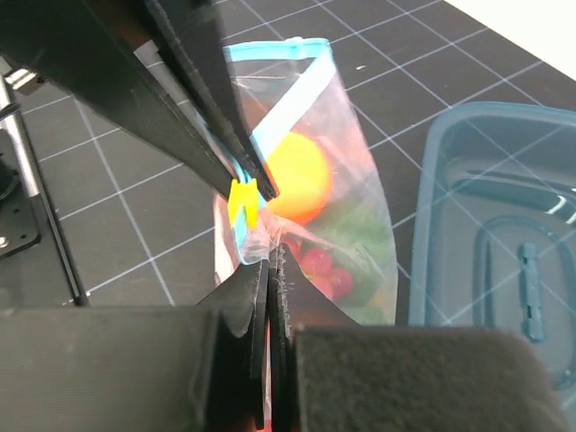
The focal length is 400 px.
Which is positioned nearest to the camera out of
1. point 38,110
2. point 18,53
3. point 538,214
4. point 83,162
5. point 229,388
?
point 229,388

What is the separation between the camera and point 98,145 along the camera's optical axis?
0.503 meters

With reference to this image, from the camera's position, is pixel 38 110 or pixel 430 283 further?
pixel 38 110

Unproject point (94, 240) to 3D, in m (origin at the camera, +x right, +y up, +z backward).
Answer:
(-0.214, -0.027, -0.429)

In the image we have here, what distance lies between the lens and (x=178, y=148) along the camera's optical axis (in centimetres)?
12.0

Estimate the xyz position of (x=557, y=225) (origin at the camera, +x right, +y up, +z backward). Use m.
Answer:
(0.296, -0.010, -0.439)

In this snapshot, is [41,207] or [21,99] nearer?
[41,207]

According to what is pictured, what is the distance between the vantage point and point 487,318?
38.3 centimetres

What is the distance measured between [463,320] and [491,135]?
0.732 ft

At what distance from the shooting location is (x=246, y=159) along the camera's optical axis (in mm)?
137

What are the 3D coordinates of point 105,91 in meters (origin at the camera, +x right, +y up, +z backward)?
(-0.047, 0.032, -0.098)

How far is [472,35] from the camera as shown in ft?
2.066

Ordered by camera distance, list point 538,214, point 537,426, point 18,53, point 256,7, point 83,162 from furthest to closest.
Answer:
point 256,7, point 83,162, point 538,214, point 18,53, point 537,426

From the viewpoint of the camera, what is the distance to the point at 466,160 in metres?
0.486

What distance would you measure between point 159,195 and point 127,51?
0.382 meters

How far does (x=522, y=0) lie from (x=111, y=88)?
71.1 centimetres

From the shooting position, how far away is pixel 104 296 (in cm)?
39.4

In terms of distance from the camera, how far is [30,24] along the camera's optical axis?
0.255 feet

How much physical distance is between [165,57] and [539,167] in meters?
0.505

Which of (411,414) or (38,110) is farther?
(38,110)

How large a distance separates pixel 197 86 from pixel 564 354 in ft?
1.339

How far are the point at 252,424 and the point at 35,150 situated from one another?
54.6 centimetres

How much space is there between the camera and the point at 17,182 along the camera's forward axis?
45.5 cm
